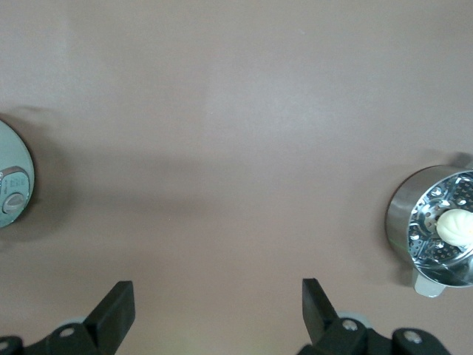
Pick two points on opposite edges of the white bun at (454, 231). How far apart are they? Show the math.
Real span ≈ 7.4 cm
Opposite edges: (454, 209), (454, 245)
Span in pixels = 245 - 209 = 36 px
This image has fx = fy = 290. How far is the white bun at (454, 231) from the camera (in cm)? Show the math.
Depth = focal length · real span / span in pixels = 290 · 7.4 / 36 = 59.6 cm
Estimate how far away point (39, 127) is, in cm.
57.2
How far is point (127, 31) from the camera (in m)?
0.54
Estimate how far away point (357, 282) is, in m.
0.64
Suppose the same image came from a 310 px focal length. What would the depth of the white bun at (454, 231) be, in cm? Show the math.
Depth = focal length · real span / span in pixels = 310 · 7.4 / 36 = 63.7 cm
